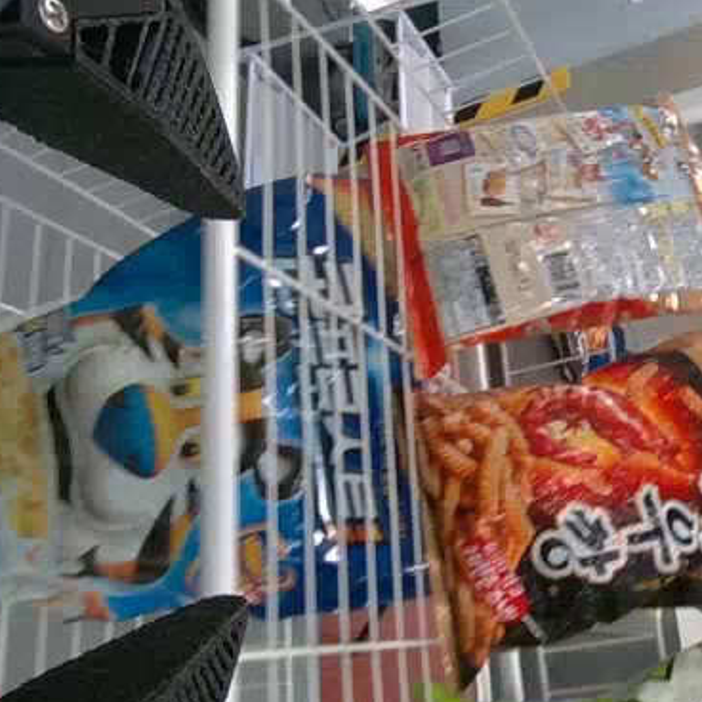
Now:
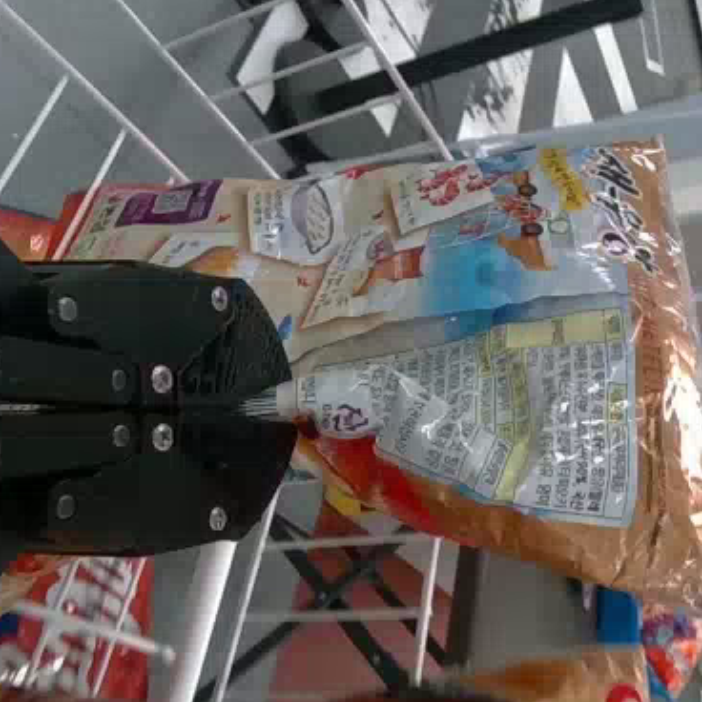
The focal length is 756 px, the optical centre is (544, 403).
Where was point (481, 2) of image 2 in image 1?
out of view
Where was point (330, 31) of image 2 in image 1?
out of view
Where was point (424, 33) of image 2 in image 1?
out of view
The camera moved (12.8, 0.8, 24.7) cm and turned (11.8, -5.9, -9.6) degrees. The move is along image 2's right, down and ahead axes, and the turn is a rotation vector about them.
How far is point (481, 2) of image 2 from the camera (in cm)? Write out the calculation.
In image 1: out of view, so can't triangulate
Depth ≈ 313.3 cm
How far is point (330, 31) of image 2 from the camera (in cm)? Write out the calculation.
In image 1: out of view, so can't triangulate
Depth ≈ 200.1 cm
